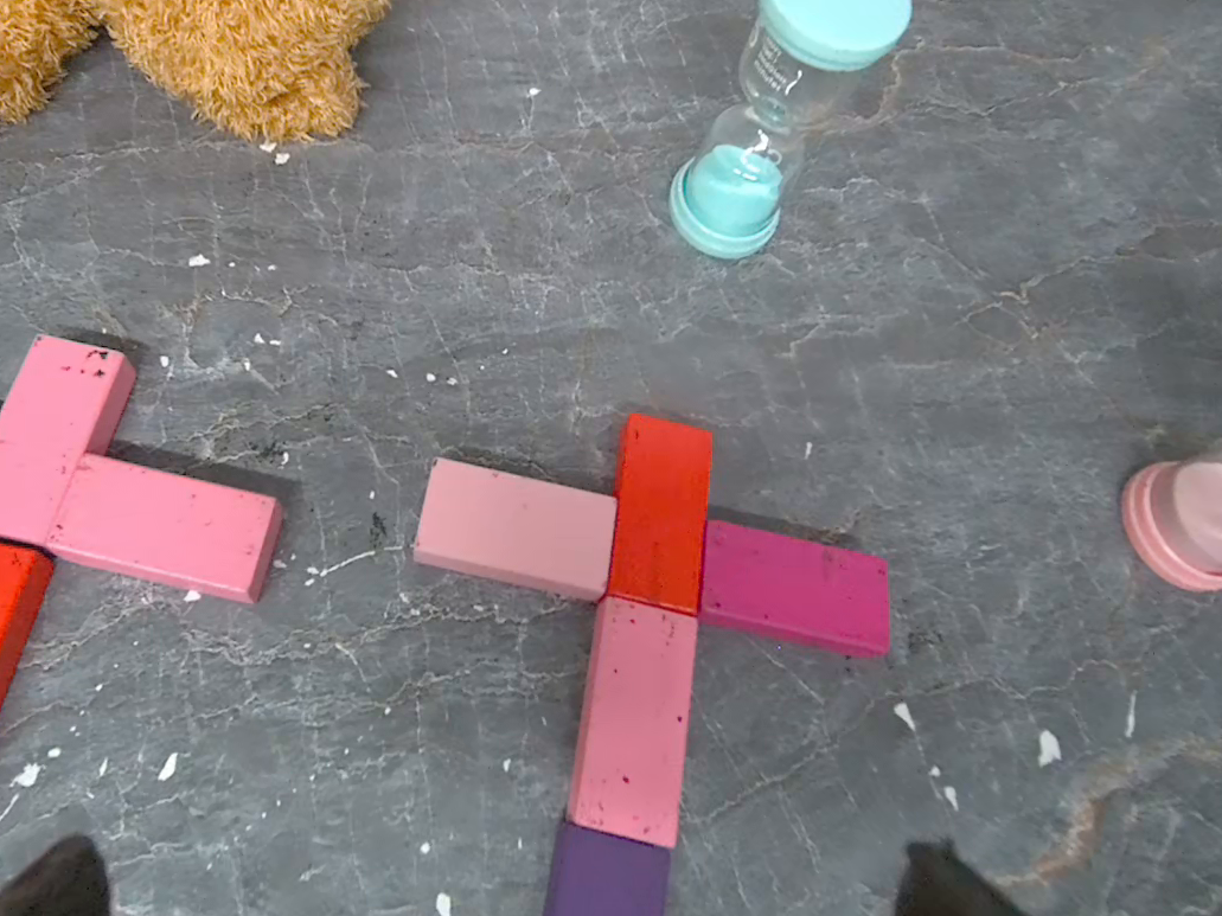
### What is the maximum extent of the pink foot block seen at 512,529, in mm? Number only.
60

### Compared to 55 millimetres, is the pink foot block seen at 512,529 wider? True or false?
false

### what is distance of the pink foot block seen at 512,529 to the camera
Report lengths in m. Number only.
0.246

